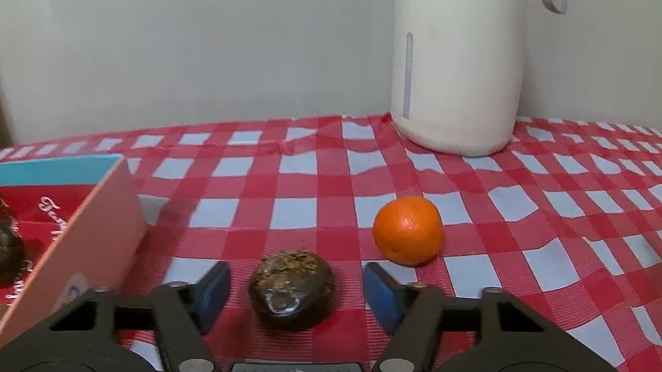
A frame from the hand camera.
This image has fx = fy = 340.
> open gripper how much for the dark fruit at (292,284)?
4.0 centimetres
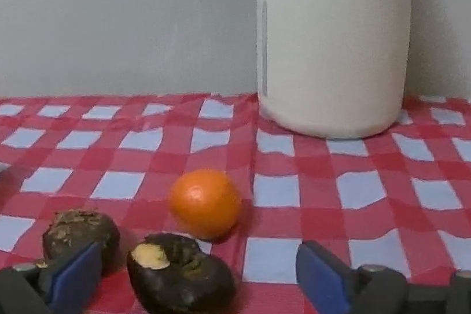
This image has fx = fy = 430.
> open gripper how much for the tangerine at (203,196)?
3.5 centimetres
